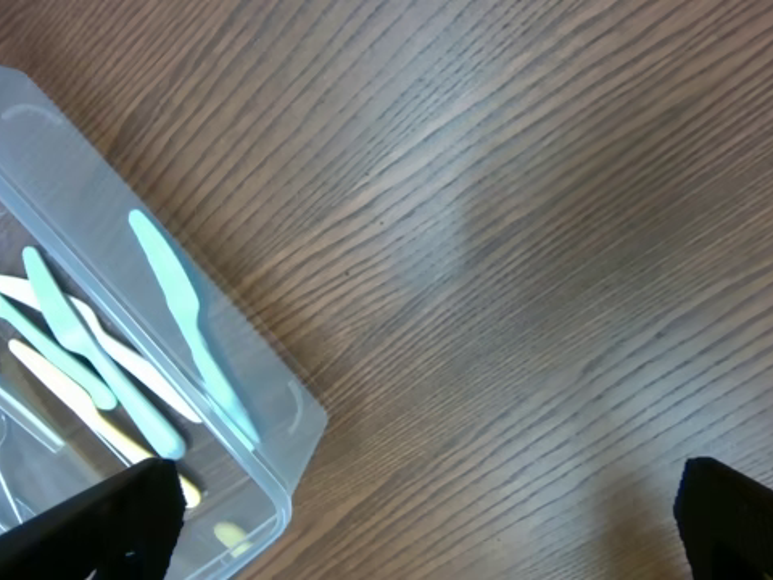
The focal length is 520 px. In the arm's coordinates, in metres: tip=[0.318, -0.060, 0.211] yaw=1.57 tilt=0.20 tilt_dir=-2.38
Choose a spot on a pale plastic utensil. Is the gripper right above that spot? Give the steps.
Pale plastic utensil: pixel (13, 287)
Where the gripper would land: (475, 243)
Offset right in the picture ≈ -0.315 m
Offset up in the picture ≈ -0.041 m
Picture right, in the arm's axes = (cos(yaw), sin(yaw)) = (cos(1.57), sin(1.57)) = (0.001, 1.000)
Picture up, in the arm's axes = (-sin(yaw), cos(yaw)) = (-1.000, 0.001)
Move = offset right × picture right + offset up × picture up = -0.315 × (0.001, 1.000) + (-0.041) × (-1.000, 0.001) = (0.041, -0.315) m
New position = tip + move = (0.318, -0.060) + (0.041, -0.315) = (0.359, -0.375) m
Length of the move = √(0.041² + (-0.315)²) = 0.318 m
Lined up (within 0.02 m)? 0.318 ≥ 0.02, so no
